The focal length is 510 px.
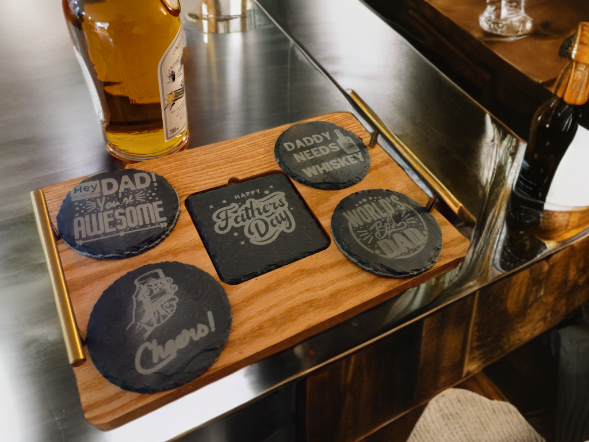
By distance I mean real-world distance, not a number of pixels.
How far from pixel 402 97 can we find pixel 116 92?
1.43 feet

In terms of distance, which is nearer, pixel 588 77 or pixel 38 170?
pixel 588 77

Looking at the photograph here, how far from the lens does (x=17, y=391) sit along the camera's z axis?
48 centimetres

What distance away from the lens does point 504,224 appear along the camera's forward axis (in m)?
0.64

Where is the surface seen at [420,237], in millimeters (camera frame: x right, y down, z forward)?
(137, 18, 554)

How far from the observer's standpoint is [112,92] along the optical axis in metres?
0.60

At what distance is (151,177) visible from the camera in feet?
1.94

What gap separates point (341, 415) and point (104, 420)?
1.05 ft

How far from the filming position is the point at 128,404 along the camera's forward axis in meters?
0.42

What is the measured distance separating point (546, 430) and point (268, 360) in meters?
0.65

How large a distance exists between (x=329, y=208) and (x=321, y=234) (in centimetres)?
4

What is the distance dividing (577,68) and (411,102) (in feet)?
0.93

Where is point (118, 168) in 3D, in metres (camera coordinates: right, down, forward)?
(-0.22, -0.07, 0.65)

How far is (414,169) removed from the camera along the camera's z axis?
24.1 inches

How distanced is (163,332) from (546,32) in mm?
822

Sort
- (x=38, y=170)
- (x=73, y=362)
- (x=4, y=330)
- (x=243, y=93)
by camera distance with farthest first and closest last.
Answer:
(x=243, y=93), (x=38, y=170), (x=4, y=330), (x=73, y=362)

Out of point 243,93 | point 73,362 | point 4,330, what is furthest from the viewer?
point 243,93

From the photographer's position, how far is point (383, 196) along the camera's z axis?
591mm

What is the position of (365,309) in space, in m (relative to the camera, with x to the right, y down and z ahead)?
(0.07, 0.09, 0.51)

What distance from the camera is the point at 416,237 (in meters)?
0.55

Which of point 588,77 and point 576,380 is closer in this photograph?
point 588,77

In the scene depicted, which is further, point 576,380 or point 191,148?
point 576,380

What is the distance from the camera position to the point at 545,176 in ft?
2.13
